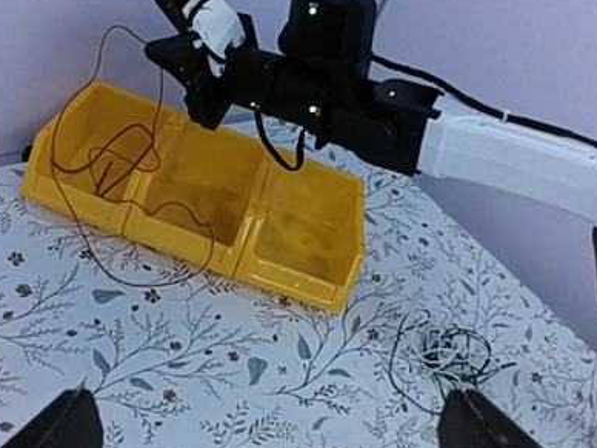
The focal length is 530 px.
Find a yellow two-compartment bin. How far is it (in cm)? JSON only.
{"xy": [285, 237], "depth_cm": 63.0}
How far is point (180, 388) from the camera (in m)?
0.428
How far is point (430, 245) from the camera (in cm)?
71.4
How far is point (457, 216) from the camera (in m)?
0.844
